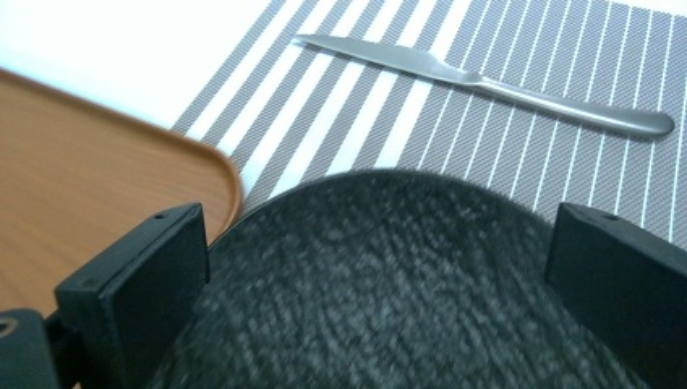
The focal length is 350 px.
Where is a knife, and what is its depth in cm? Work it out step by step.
Location: (622, 120)
Edges: (299, 35), (671, 130)
Size in pixels = √((671 - 299)² + (130 - 35)²) = 384 px
Physical size ≈ 22.8 cm
Depth = focal length · physical size / size in pixels = 350 · 22.8 / 384 = 20.8 cm
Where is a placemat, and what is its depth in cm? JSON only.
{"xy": [311, 114], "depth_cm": 21.5}
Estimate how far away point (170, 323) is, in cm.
7.4
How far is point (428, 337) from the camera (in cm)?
14.8
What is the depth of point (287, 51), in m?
0.237
